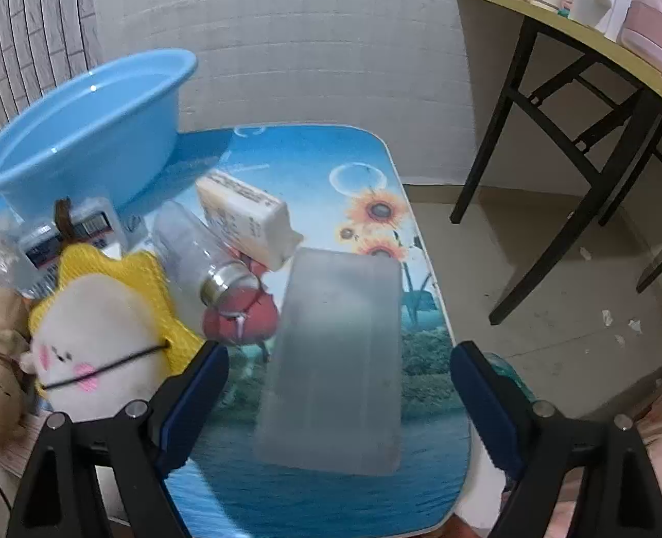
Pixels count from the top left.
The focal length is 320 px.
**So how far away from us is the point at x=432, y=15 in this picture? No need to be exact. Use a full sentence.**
The range from the camera to the point at x=432, y=15 is 55 cm.

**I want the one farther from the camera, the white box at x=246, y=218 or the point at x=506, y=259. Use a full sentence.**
Of the white box at x=246, y=218 and the point at x=506, y=259, the more distant from the viewpoint is the point at x=506, y=259.

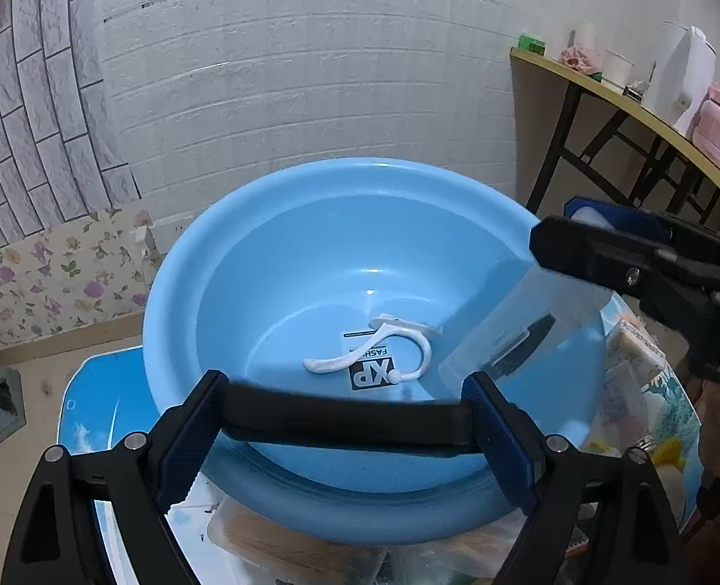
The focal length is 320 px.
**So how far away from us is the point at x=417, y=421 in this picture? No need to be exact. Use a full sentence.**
The range from the camera to the point at x=417, y=421 is 9 cm.

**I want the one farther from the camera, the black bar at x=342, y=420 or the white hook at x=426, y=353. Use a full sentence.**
Of the black bar at x=342, y=420 and the white hook at x=426, y=353, the more distant from the viewpoint is the white hook.

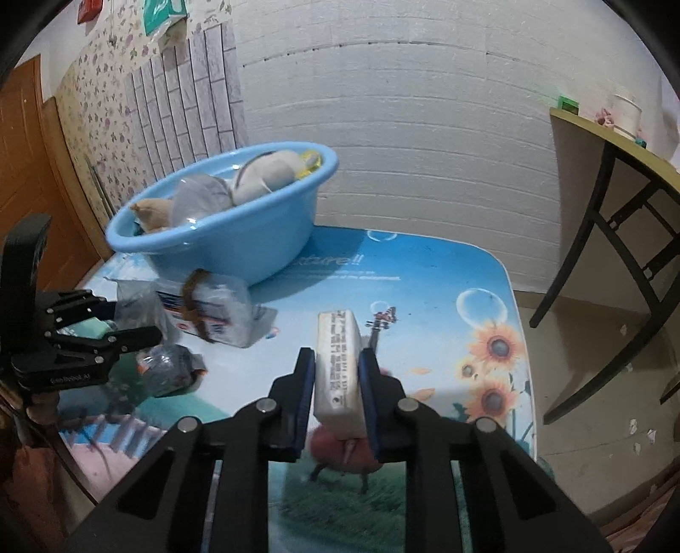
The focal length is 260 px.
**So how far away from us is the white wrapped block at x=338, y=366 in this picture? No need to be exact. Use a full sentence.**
The range from the camera to the white wrapped block at x=338, y=366 is 11 cm.

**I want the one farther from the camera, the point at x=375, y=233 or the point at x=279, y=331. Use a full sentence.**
Of the point at x=375, y=233 and the point at x=279, y=331, the more distant from the viewpoint is the point at x=375, y=233.

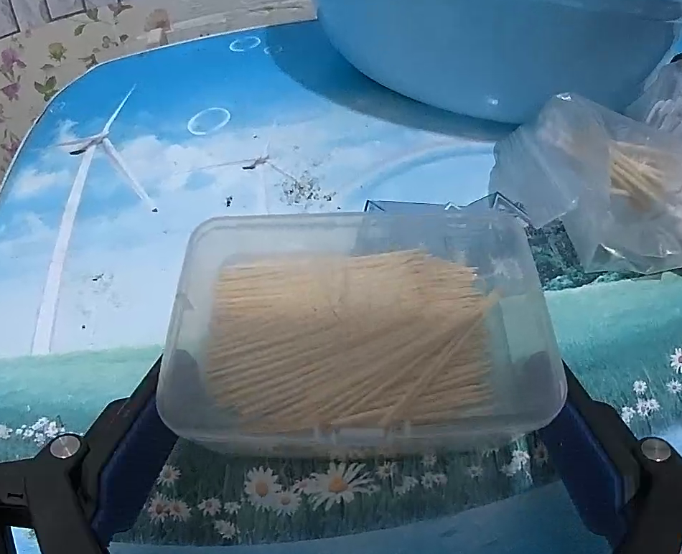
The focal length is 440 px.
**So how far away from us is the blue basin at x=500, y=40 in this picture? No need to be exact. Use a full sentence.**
The range from the camera to the blue basin at x=500, y=40 is 13 cm.

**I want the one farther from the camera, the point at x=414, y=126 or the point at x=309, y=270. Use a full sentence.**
Of the point at x=414, y=126 and the point at x=309, y=270, the more distant from the viewpoint is the point at x=414, y=126.

